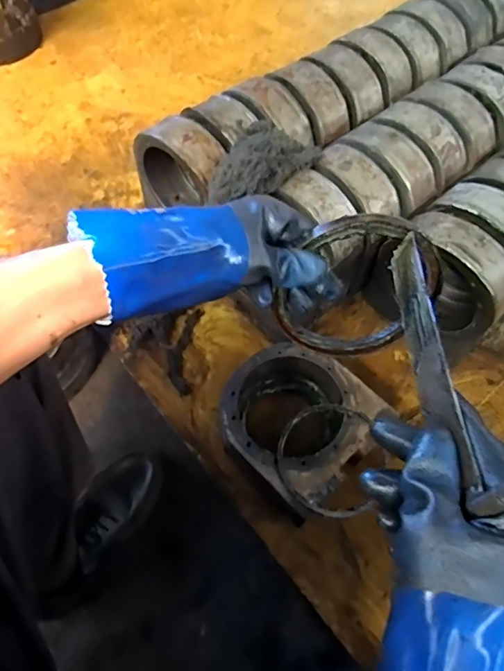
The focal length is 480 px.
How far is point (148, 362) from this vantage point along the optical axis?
0.923 metres

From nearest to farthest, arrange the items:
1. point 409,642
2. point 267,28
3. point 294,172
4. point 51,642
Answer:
point 409,642, point 51,642, point 294,172, point 267,28

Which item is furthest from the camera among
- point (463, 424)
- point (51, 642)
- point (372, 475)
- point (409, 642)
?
point (51, 642)

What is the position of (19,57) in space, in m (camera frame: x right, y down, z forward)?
(-0.691, -0.827, 1.424)

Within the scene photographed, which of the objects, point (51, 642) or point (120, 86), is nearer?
point (51, 642)

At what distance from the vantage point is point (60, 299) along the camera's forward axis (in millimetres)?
343

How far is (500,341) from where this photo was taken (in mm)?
971

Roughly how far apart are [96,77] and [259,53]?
492 mm

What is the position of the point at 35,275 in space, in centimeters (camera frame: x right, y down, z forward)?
(-15.1, -4.2, 33.4)

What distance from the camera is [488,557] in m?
0.232

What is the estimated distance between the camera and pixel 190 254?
341 mm

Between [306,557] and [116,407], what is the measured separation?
0.418 m

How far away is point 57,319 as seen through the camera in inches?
13.75

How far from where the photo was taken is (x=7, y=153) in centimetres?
122.3

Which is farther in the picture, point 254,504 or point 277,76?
point 277,76

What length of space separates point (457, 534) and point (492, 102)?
1026 millimetres

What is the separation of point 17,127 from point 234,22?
76.8 centimetres

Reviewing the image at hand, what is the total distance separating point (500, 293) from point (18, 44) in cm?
146.7

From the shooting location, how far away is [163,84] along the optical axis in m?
1.387

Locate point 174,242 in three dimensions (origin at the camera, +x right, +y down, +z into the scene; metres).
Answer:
(-0.055, -0.066, 0.340)

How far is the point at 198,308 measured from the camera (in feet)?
3.211

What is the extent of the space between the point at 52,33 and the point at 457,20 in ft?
3.840

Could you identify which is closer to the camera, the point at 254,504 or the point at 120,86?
the point at 254,504
